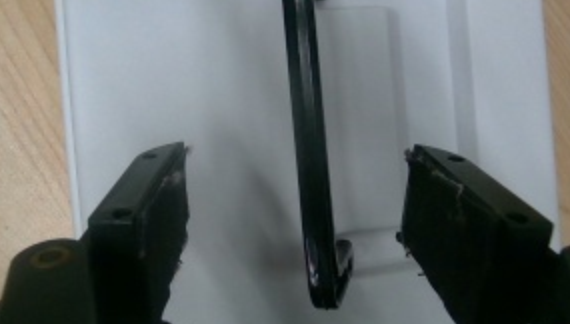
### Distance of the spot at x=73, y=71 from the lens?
134mm

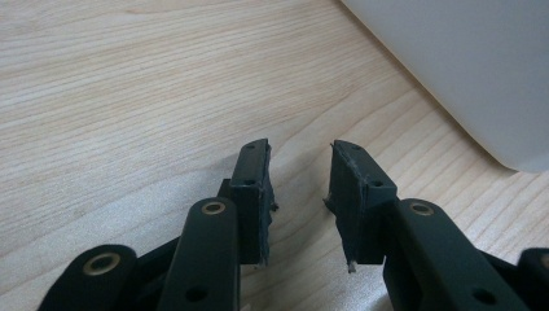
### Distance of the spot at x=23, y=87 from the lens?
119mm

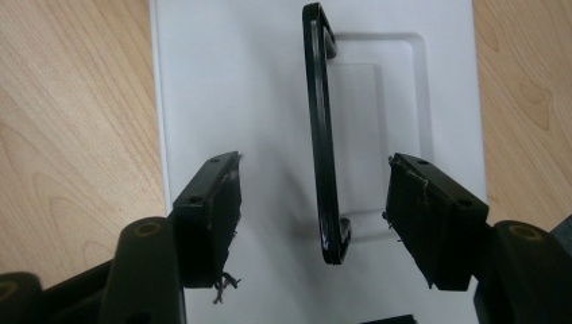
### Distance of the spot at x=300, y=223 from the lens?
150mm

